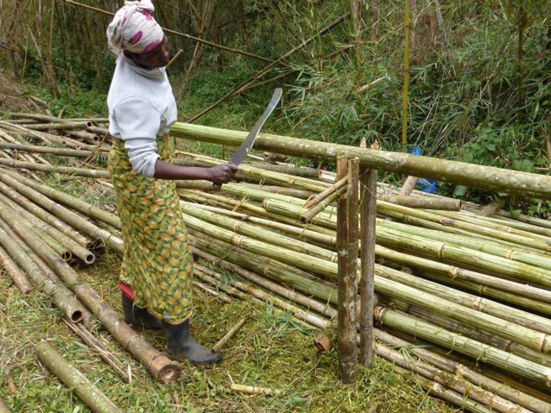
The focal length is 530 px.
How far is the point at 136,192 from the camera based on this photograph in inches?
93.2

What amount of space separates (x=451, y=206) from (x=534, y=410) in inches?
59.2

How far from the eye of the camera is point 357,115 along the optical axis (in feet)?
16.5

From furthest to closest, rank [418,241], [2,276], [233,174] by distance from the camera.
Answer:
[2,276], [418,241], [233,174]

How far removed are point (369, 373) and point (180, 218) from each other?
1.12 m

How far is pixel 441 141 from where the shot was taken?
469cm

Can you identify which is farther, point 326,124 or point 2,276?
point 326,124

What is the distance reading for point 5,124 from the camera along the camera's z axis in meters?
6.37

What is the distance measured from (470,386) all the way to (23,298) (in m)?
2.52

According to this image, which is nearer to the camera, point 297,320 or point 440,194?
point 297,320

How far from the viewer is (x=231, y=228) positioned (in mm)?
3254

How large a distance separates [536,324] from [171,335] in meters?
1.65

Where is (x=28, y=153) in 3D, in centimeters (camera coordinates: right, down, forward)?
(-251, -54, 541)

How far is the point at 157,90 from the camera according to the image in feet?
7.32

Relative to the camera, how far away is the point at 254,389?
2.36 m

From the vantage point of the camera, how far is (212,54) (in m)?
8.66

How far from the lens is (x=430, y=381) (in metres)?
2.25

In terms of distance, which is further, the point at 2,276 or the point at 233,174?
the point at 2,276

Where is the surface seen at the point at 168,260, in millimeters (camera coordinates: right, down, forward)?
(-493, 251, 2445)

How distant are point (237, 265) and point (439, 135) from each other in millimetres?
2496

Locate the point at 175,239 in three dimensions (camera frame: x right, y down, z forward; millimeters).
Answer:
(-461, 153, 2444)

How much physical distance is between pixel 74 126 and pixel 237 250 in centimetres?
366

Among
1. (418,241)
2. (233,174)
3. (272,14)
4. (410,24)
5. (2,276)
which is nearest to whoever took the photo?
(233,174)
